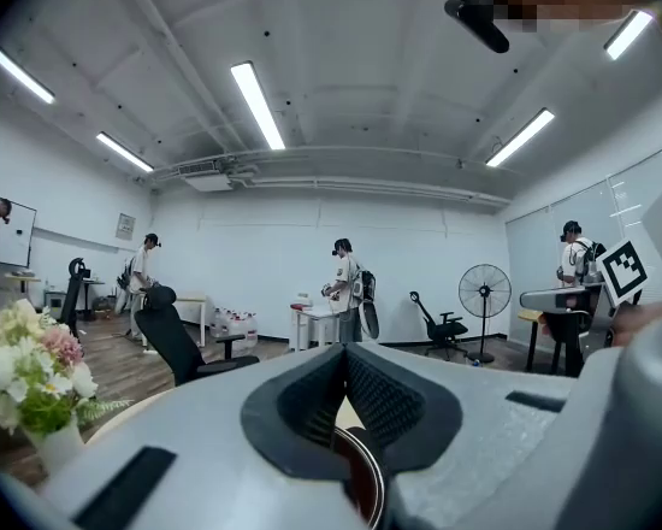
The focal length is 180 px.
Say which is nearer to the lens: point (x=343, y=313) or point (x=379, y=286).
The closer one is point (x=343, y=313).

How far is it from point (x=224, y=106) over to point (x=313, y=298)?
That's roughly 11.4 feet.

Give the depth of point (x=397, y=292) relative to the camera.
Point (x=397, y=292) sits about 10.2 feet away.

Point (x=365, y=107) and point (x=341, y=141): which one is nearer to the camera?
Point (x=365, y=107) sits closer.

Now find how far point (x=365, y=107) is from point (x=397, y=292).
I'd say 10.4 feet.

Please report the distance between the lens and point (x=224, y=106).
Depth: 6.6 feet.

